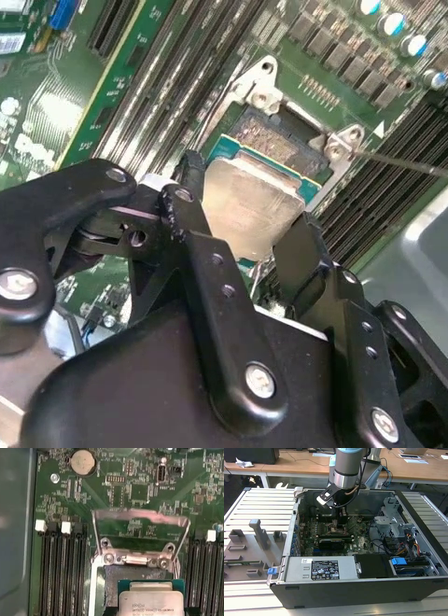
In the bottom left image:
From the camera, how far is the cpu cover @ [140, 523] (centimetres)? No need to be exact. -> 20
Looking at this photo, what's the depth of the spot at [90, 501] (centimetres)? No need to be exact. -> 20
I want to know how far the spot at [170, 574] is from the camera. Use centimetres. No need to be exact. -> 20
